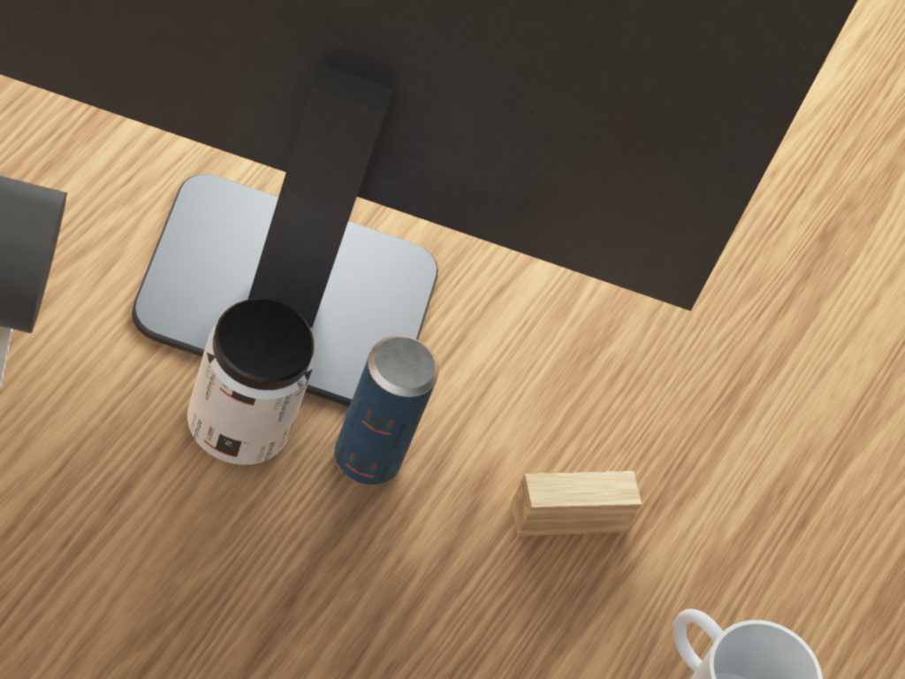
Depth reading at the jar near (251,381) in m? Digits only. 1.93
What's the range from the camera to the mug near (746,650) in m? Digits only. 1.99
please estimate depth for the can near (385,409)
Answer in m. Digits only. 1.95
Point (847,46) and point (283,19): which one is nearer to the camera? point (283,19)
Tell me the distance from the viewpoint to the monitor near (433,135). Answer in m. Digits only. 1.93
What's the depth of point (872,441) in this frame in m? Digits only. 2.18
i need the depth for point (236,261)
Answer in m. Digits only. 2.12
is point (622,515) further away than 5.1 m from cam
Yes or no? No
